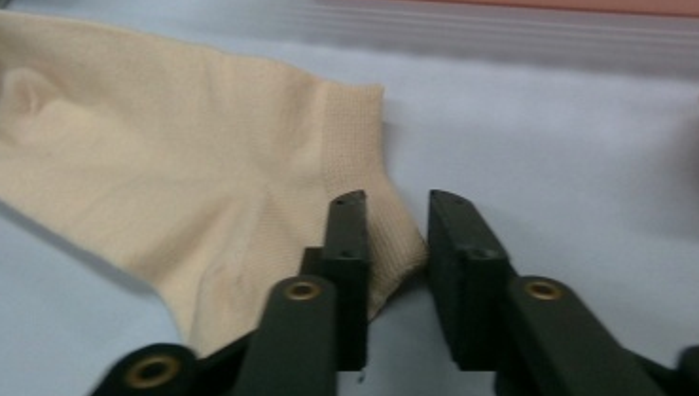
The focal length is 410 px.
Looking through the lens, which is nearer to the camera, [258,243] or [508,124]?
[258,243]

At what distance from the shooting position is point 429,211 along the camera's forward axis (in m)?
0.10

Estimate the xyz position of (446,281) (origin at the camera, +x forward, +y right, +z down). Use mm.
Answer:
(80, 19, 16)

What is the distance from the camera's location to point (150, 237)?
0.11m

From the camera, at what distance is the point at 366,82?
0.15m

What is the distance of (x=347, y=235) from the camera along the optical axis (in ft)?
0.27

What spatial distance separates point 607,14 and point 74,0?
0.25 meters

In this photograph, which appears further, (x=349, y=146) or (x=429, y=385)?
(x=349, y=146)

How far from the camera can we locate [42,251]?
135 mm

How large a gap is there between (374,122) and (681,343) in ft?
0.31

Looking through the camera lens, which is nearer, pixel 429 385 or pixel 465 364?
pixel 465 364

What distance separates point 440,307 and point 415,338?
15mm

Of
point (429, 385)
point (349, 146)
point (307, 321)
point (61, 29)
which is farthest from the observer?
point (61, 29)

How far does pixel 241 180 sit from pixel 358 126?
0.124 ft

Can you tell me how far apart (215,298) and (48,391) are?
5.9 centimetres

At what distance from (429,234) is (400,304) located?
0.72 inches

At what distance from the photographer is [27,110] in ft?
0.53

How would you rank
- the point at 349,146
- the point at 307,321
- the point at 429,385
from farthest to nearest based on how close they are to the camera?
the point at 349,146 > the point at 429,385 > the point at 307,321

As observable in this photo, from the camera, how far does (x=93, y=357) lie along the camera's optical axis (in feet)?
0.37

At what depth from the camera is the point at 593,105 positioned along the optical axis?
12.9 centimetres

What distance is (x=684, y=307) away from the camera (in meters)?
0.09

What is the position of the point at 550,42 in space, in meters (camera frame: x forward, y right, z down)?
(0.147, 0.073, -0.056)

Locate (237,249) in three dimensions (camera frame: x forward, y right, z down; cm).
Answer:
(10.0, -2.7, 1.2)
